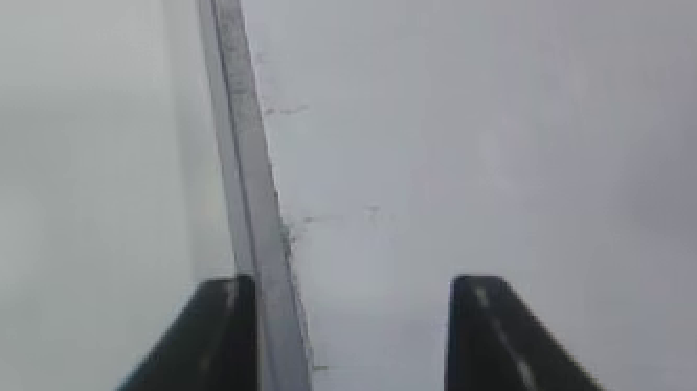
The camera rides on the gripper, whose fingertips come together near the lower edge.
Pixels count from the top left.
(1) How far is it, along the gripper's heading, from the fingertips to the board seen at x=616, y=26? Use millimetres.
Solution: 278 mm.
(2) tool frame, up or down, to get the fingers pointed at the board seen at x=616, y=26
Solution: Move down.
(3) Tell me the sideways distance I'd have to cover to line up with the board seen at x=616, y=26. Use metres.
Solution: 0.105 m right, more or less.
